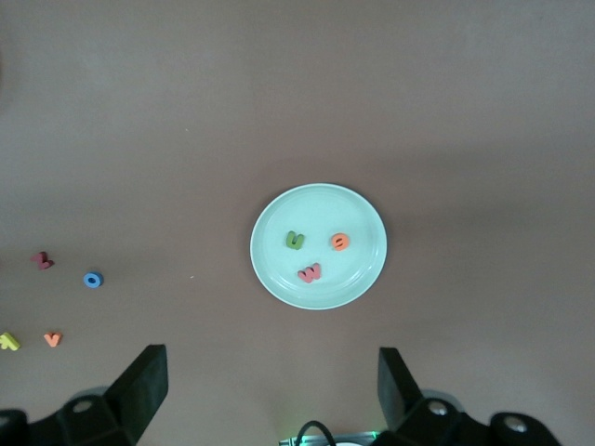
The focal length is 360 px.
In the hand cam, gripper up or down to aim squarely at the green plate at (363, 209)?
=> Up.
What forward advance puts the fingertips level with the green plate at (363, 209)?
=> 35.7 centimetres.
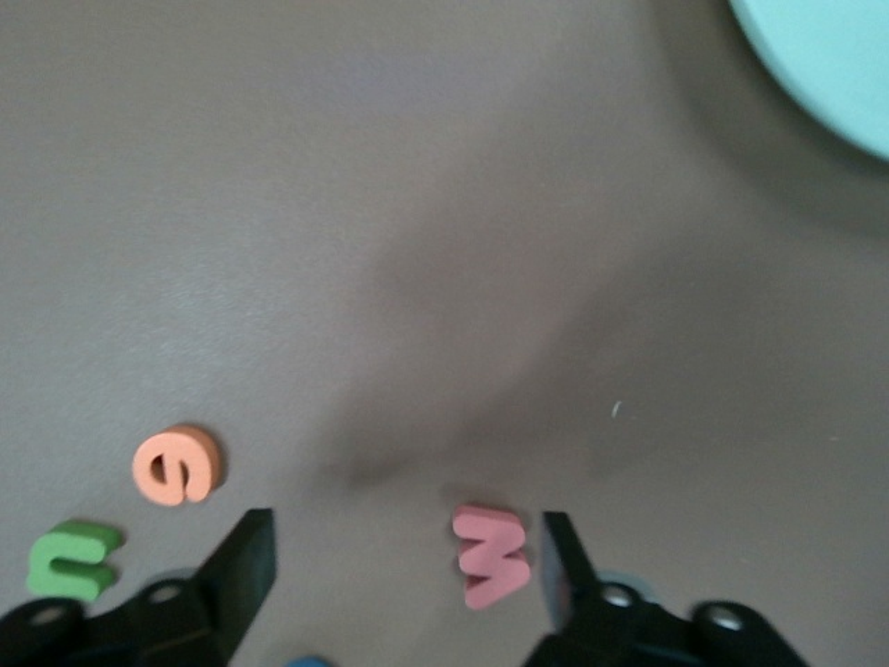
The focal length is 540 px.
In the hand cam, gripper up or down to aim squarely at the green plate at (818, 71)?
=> Up.
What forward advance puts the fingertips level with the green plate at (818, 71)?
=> 1.8 centimetres.
